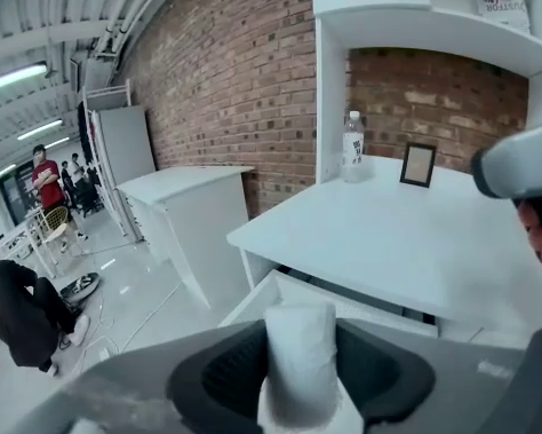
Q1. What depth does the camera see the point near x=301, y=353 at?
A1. 8.4cm

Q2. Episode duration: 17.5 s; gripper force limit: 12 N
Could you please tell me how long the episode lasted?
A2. 17.5 s

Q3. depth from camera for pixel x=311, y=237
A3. 25.9cm

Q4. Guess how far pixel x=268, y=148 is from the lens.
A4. 91.7cm

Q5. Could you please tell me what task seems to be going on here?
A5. Moving a white object at an open drawer

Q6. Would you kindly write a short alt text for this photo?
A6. A wide-angle gripper view of a white desk with an open drawer, beside a brick wall in a room with several people.

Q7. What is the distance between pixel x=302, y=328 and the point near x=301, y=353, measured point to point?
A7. 1.7cm

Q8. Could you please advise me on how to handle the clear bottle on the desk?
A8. Grip it gently around the middle and keep it upright, so that it doesn't get crushed or tip over.

